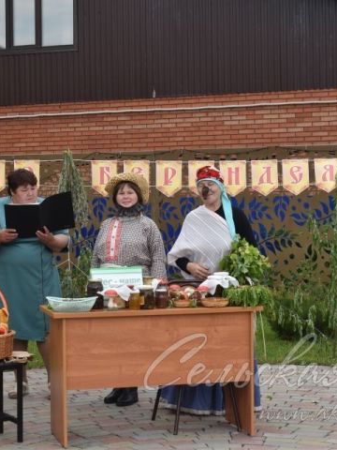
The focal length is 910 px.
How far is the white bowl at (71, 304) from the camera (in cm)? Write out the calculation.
Edges: (47, 304), (94, 304)
Physical size ≈ 32.0 cm
Size in the image = 94 − 47 = 47 px
Distance = focal length × physical size / size in the image = 910 × 32.0 / 47 = 619.6 cm
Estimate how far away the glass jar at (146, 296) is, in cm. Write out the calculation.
Edges: (146, 286), (148, 309)
Physical size ≈ 16.0 cm
Size in the image = √((148 − 146)² + (309 − 286)²) = 23 px
Distance = focal length × physical size / size in the image = 910 × 16.0 / 23 = 633.0 cm
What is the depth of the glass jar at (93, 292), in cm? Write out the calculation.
Edges: (94, 280), (95, 309)
Physical size ≈ 19.9 cm
Size in the image = √((95 − 94)² + (309 − 280)²) = 29 px
Distance = focal length × physical size / size in the image = 910 × 19.9 / 29 = 624.4 cm
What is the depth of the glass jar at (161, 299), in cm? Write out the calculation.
Edges: (162, 287), (162, 308)
Physical size ≈ 14.5 cm
Size in the image = 308 − 287 = 21 px
Distance = focal length × physical size / size in the image = 910 × 14.5 / 21 = 628.3 cm
